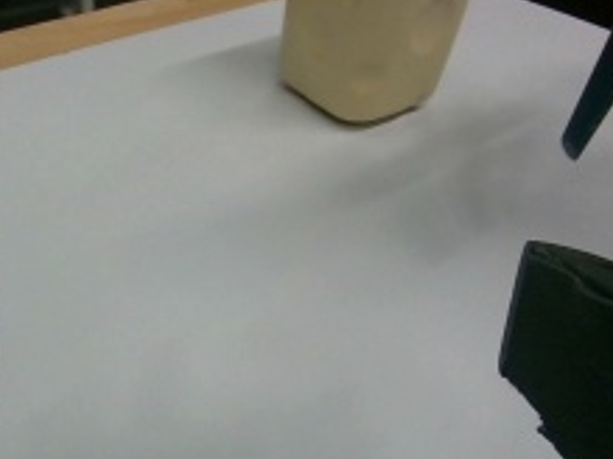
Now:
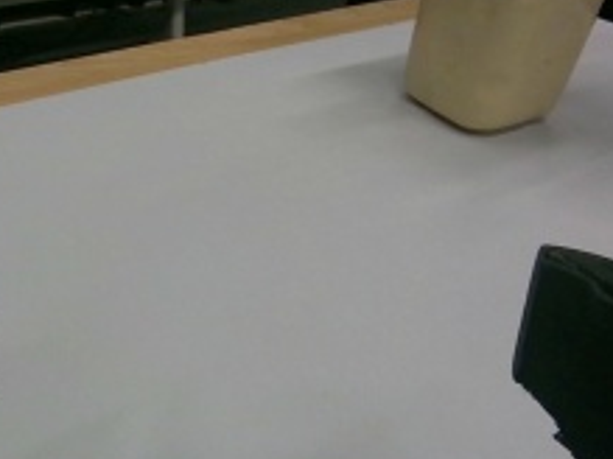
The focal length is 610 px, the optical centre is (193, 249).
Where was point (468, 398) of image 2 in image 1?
[319, 452]
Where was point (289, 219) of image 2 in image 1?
[142, 242]
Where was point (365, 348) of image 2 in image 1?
[211, 399]
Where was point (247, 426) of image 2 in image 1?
out of view
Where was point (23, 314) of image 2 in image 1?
out of view
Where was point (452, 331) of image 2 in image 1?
[308, 369]
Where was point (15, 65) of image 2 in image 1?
out of view
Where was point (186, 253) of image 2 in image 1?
[19, 294]
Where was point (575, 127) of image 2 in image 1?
[456, 111]
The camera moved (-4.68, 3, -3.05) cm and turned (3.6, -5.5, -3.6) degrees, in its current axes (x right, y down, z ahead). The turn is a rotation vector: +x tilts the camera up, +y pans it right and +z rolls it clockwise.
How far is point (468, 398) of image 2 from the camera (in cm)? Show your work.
In image 1: (319, 452)
Lens distortion: small
With the camera's turn undone = (319, 452) rotated by (-3.6, 5.5, 3.6) degrees = (370, 511)
Shift in y = 511 - 398 = 113 px
Pixels from centre = 511 - 249 = 262 px
Depth = (focal length × move down - pixels from centre × move ahead) / shift = (610 × 3 - 262 × (-3.05)) / 113 = (1830 - (-799.1)) / 113 = 2629.1 / 113 = 23.3 cm
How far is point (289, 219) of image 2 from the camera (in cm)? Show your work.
In image 1: (142, 242)
Lens distortion: small
With the camera's turn undone = (142, 242) rotated by (-3.6, 5.5, 3.6) degrees = (200, 279)
Shift in x = 200 - 289 = -89 px
Pixels from centre = 200 - 193 = 7 px
Depth = (focal length × move right - pixels from centre × move ahead) / shift = (610 × (-4.68) - 7 × (-3.05)) / (-89) = (-2854.8 - (-21.35)) / (-89) = -2833.45 / (-89) = 31.8 cm
